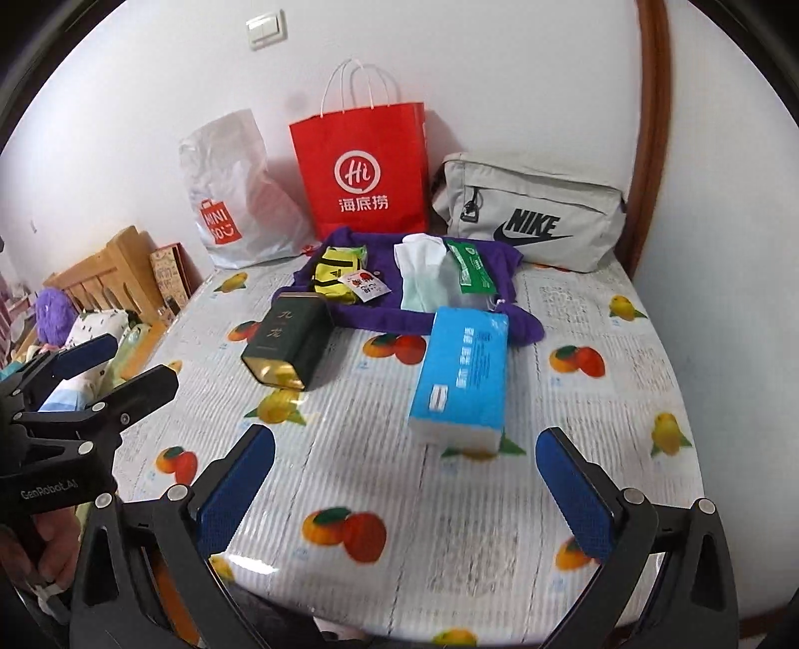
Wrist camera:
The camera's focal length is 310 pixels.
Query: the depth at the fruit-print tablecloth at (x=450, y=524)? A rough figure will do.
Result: Approx. 0.25 m
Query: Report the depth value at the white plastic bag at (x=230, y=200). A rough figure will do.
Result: Approx. 0.45 m
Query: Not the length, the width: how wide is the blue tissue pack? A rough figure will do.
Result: Approx. 0.09 m
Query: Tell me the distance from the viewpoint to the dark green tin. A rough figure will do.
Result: Approx. 0.34 m
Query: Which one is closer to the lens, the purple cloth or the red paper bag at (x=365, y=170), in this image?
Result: The purple cloth
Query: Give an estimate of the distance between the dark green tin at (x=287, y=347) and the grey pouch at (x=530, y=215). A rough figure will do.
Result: Approx. 0.43 m
